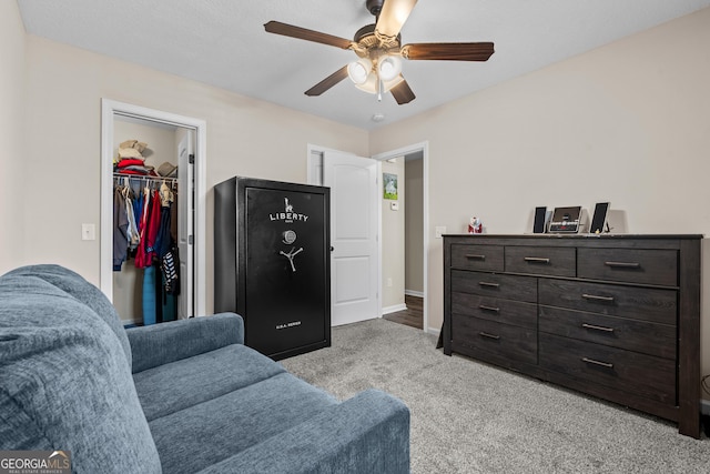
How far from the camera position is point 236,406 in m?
1.18

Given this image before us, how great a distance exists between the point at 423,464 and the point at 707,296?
210cm

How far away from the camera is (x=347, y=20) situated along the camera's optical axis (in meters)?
2.21

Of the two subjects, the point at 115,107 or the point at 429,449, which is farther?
the point at 115,107

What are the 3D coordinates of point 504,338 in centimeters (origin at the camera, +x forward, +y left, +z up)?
(262, -118, -80)

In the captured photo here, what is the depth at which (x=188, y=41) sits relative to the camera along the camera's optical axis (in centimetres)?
247

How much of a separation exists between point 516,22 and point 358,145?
247cm

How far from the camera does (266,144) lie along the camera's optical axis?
358 cm

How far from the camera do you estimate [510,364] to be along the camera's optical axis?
2576 mm

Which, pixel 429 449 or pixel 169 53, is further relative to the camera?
pixel 169 53

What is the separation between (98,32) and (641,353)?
13.6 feet

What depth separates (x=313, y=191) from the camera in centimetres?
322

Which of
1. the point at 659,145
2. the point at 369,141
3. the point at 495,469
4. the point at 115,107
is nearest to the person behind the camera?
the point at 495,469

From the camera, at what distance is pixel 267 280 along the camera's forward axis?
290 centimetres

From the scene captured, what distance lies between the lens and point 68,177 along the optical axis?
2.51 meters

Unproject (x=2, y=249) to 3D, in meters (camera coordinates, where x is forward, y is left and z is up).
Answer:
(1.69, 1.79, -0.06)

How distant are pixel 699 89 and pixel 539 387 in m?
2.21

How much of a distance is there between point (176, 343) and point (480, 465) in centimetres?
157

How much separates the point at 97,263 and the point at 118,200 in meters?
1.21

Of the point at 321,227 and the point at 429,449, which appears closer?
the point at 429,449

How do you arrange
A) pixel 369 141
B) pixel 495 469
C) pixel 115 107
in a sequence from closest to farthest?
pixel 495 469
pixel 115 107
pixel 369 141

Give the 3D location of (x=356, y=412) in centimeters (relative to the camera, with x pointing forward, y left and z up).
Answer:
(85, 0, -45)

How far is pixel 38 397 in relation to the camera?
41 cm
